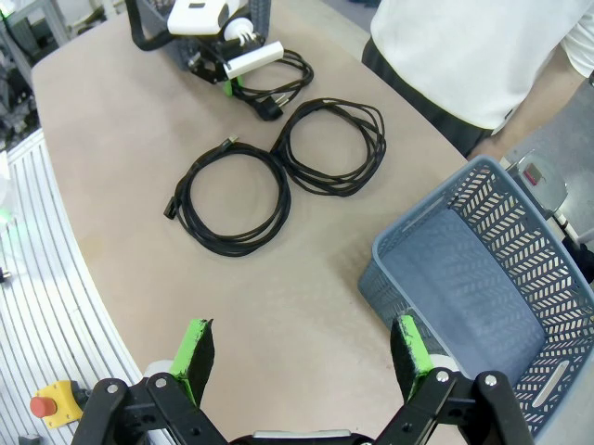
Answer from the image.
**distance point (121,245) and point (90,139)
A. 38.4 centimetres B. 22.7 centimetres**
B

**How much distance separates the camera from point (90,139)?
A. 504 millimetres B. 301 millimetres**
A

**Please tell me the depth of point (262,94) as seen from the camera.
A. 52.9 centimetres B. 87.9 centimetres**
A

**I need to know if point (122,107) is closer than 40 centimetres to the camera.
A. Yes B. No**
B

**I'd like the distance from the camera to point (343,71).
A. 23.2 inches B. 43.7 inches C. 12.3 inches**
A

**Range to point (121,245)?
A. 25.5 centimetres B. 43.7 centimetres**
B

